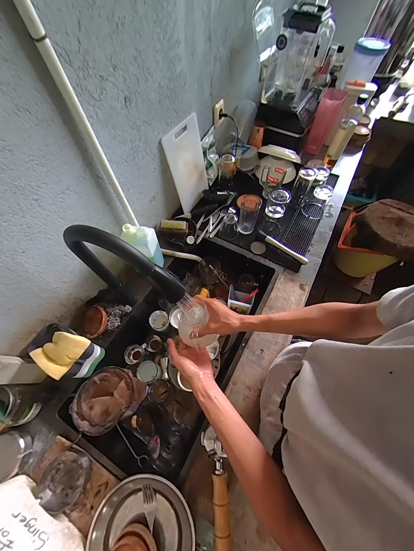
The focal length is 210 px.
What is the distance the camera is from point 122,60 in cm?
44.1

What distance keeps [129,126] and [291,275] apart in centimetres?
66.4

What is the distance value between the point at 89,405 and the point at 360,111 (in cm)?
141.6

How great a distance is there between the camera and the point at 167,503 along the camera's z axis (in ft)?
1.498

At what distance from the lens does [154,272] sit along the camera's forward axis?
0.384 m

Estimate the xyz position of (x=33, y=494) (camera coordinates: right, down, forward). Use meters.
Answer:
(-0.383, 0.483, 0.458)

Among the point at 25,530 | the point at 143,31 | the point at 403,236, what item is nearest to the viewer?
the point at 25,530

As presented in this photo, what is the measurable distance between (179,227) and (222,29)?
0.643 m

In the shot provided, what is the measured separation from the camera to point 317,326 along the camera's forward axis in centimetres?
48.5

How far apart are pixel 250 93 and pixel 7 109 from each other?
39.01 inches

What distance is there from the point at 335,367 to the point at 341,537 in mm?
191

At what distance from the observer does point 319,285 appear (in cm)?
148.2

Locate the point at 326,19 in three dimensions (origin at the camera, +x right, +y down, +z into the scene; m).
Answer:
(0.435, -0.933, 0.757)

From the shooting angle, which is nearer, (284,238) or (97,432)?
(97,432)

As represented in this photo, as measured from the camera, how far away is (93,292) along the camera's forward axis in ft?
2.170

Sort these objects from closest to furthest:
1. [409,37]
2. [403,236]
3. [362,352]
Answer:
1. [362,352]
2. [403,236]
3. [409,37]

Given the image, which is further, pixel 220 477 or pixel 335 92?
pixel 335 92

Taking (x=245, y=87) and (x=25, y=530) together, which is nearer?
(x=25, y=530)

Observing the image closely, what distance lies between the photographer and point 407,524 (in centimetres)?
17.1

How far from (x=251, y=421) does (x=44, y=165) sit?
0.737 m

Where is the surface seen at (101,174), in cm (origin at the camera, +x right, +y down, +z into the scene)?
(-26.1, -24.9, 51.4)

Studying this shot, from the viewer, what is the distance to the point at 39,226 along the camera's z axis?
17.23 inches

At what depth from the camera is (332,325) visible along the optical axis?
0.474 metres
